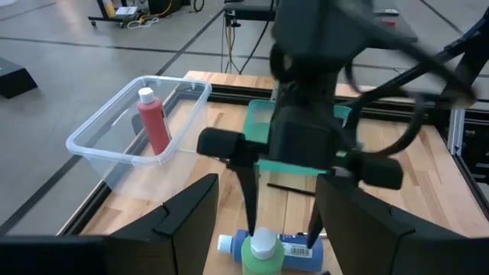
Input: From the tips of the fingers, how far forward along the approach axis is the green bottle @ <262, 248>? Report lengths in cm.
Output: 10.5 centimetres
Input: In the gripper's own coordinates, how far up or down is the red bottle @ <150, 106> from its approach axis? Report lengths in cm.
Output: Down by 4.7 centimetres
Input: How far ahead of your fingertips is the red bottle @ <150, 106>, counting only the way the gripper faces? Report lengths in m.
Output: 0.378 metres
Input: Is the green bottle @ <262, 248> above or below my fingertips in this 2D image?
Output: Below
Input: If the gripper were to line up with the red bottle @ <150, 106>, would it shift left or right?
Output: Left
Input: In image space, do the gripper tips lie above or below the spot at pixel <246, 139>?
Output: Below
